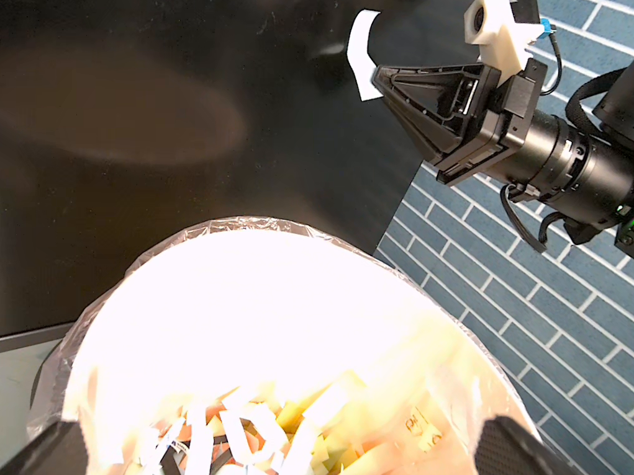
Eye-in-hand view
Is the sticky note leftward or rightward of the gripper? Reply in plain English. The answer is right.
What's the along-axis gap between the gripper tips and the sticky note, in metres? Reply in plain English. 0.291 metres ahead.
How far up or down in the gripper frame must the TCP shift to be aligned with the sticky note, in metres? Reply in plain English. Should be 0.031 metres up.
